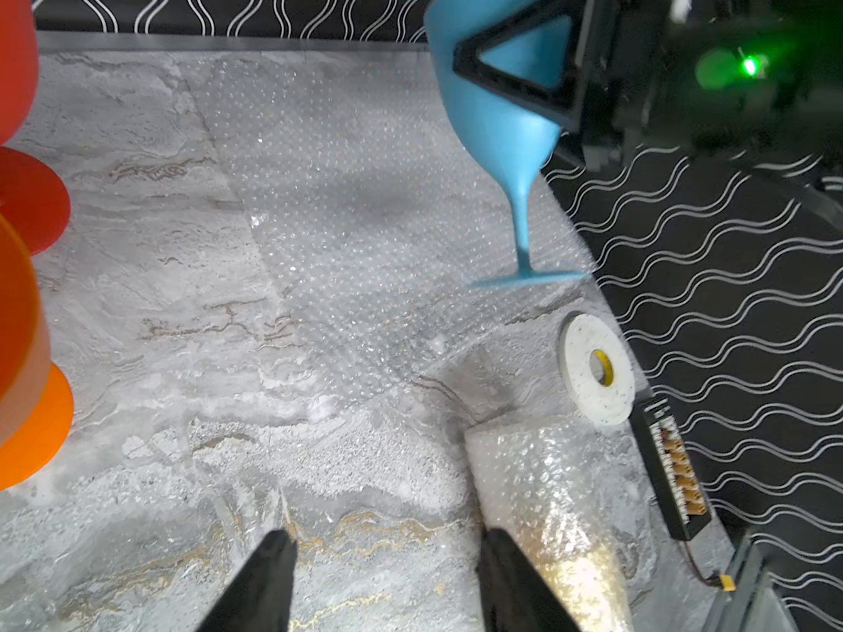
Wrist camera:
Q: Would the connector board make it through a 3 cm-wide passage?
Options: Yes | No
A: No
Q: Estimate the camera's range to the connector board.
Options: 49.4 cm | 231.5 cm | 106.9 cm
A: 49.4 cm
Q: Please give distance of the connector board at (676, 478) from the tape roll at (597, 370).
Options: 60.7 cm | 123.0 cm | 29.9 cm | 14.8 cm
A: 14.8 cm
